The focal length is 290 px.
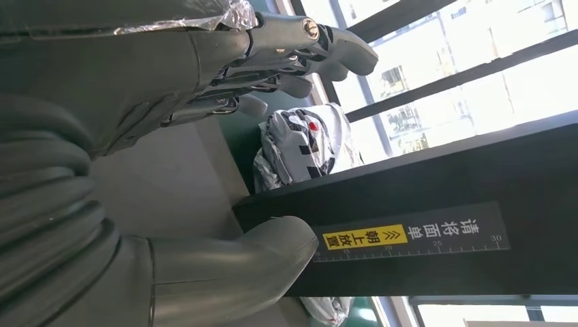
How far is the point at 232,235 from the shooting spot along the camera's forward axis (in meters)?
0.386

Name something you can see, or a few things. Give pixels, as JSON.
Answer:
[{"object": "yellow label", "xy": [364, 237]}]
